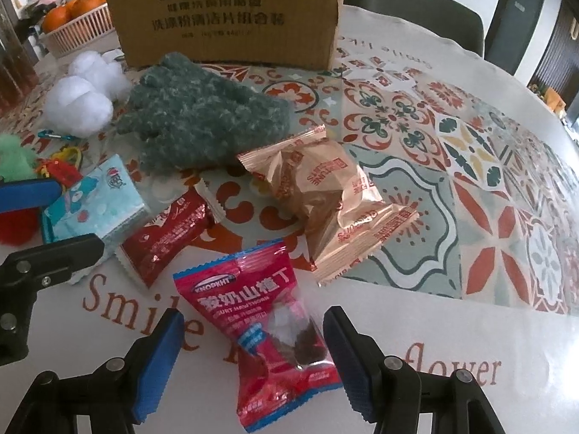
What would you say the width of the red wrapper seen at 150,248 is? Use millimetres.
22 millimeters
